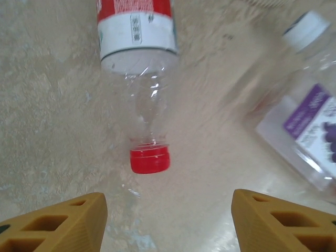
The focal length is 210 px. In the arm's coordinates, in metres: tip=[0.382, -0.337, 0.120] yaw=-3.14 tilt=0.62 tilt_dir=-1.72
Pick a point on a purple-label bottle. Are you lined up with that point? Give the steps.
Purple-label bottle: at (309, 131)
Where the gripper would land if lowered vertically: (156, 178)
Error right in the picture ≈ 0.122 m
Error up in the picture ≈ 0.041 m
Picture right, in the arm's axes = (cos(yaw), sin(yaw)) = (cos(-3.14), sin(-3.14)) = (-1.000, -0.002)
Picture up, in the arm's axes = (-sin(yaw), cos(yaw)) = (0.002, -1.000)
Move = error right × picture right + error up × picture up = 0.122 × (-1.000, -0.002) + 0.041 × (0.002, -1.000) = (-0.122, -0.041) m
Target = tip + move = (0.382, -0.337) + (-0.122, -0.041) = (0.260, -0.378) m
Distance to move = √((-0.122)² + (-0.041)²) = 0.129 m
Lined up (within 0.02 m)? 0.129 ≥ 0.02, so no
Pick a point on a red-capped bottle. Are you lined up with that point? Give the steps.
Red-capped bottle: at (141, 78)
Where the gripper would land if lowered vertically: (156, 178)
Error right in the picture ≈ -0.015 m
Error up in the picture ≈ 0.076 m
Picture right, in the arm's axes = (cos(yaw), sin(yaw)) = (cos(-3.14), sin(-3.14)) = (-1.000, -0.002)
Picture up, in the arm's axes = (-sin(yaw), cos(yaw)) = (0.002, -1.000)
Move = error right × picture right + error up × picture up = -0.015 × (-1.000, -0.002) + 0.076 × (0.002, -1.000) = (0.015, -0.076) m
Target = tip + move = (0.382, -0.337) + (0.015, -0.076) = (0.397, -0.413) m
Distance to move = √(0.015² + (-0.076)²) = 0.077 m
Lined up (within 0.02 m)? 0.077 ≥ 0.02, so no
